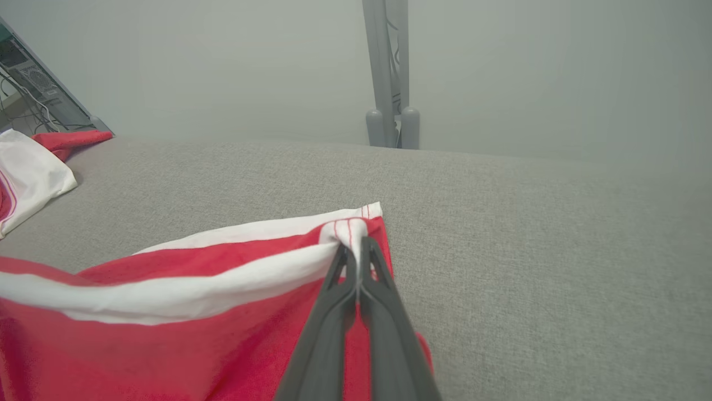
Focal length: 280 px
Between pixel (189,62) and pixel (229,164), the one that lies farther from the camera is pixel (189,62).
Seen from the camera, pixel (298,89) lies at a depth of sixty-one centimetres.
Measured from the camera, pixel (513,377) is seventeen centimetres away.
The estimated depth of pixel (545,214) from the camera is twenty-five centimetres.
